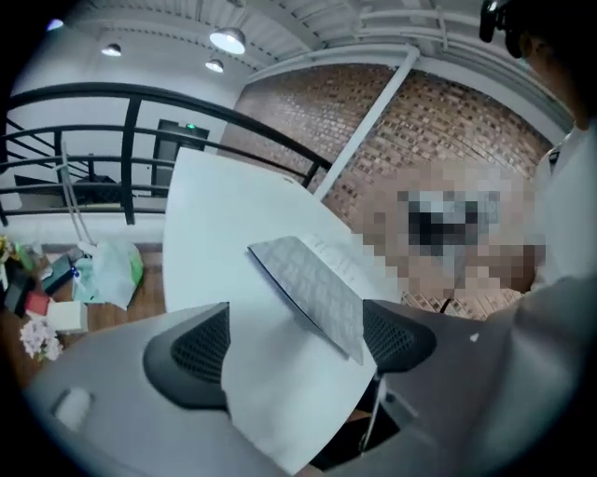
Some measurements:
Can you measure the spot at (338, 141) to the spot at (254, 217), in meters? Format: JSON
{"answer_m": 1.46}

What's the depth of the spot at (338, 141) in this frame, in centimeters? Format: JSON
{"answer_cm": 129}

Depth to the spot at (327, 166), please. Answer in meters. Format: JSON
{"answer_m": 1.32}

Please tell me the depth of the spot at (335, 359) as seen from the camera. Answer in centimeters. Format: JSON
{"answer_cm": 15}

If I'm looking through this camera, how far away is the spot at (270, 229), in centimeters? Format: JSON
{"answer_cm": 31}

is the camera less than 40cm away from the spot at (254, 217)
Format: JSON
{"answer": true}

